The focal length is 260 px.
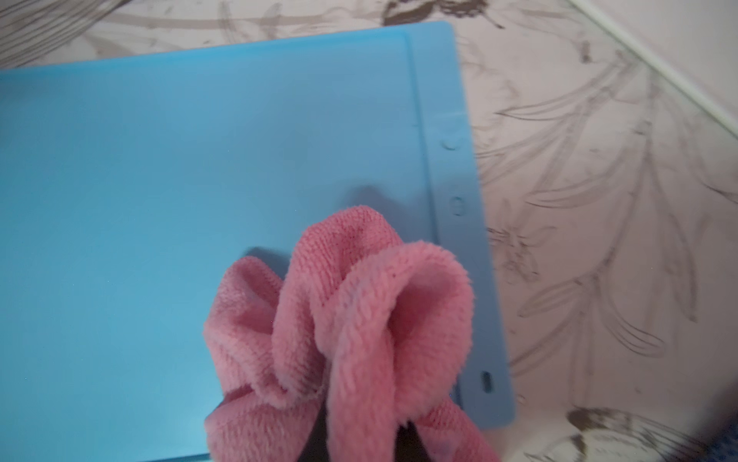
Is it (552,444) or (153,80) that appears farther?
(153,80)

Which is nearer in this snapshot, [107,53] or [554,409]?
[554,409]

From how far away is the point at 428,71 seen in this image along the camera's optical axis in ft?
0.46

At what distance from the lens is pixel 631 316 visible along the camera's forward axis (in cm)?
12.6

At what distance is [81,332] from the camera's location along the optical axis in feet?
0.41

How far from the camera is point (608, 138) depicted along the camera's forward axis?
0.14 metres

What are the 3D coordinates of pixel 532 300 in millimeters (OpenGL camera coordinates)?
(83, -33, -127)

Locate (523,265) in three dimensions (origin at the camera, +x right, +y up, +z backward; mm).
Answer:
(80, -18, -129)

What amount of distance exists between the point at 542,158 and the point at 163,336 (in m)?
0.21

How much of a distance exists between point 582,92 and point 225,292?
0.666ft

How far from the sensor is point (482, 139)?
13.7cm

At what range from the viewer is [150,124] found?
0.452 feet

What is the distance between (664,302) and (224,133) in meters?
0.23

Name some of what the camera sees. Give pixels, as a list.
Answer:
- pink cloth (339, 311)

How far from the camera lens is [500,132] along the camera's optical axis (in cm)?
13.7

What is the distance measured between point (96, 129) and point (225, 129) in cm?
6.9

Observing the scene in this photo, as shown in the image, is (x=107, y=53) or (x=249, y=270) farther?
(x=107, y=53)

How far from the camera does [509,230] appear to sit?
5.16 inches
